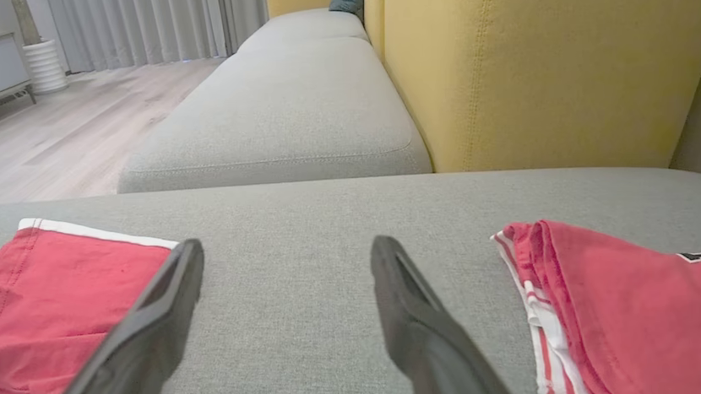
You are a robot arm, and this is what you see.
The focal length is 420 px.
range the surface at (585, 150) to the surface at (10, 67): 327.3 cm
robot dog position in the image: can't see any robot dog
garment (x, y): (35, 318)
